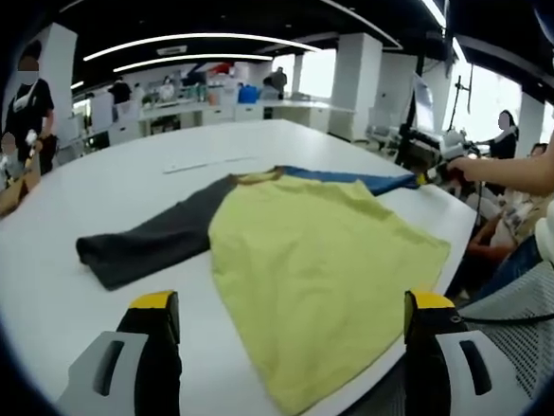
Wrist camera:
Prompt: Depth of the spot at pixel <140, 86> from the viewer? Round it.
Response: 407 cm

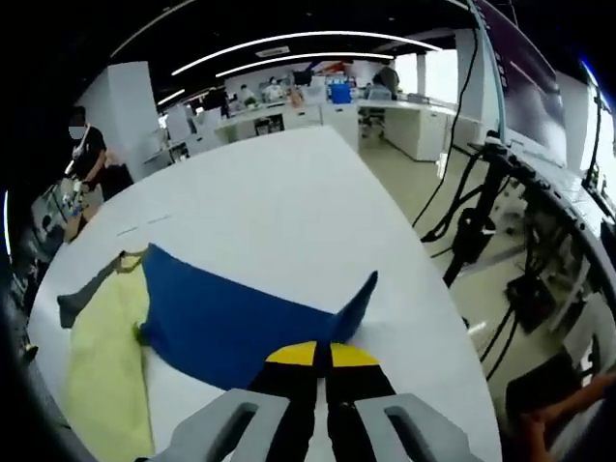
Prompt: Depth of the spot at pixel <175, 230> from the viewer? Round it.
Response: 36 cm

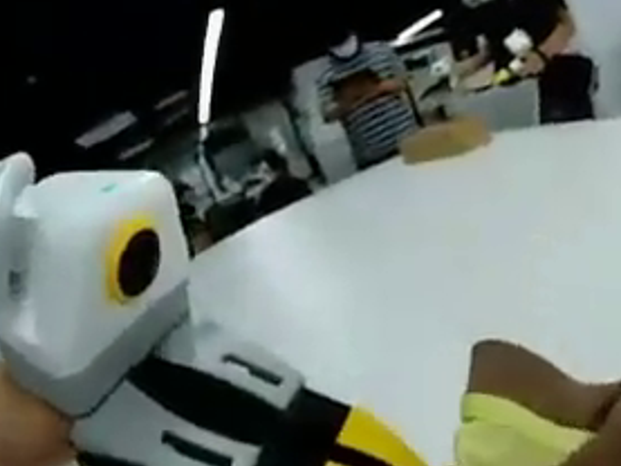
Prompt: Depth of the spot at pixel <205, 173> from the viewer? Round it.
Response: 558 cm

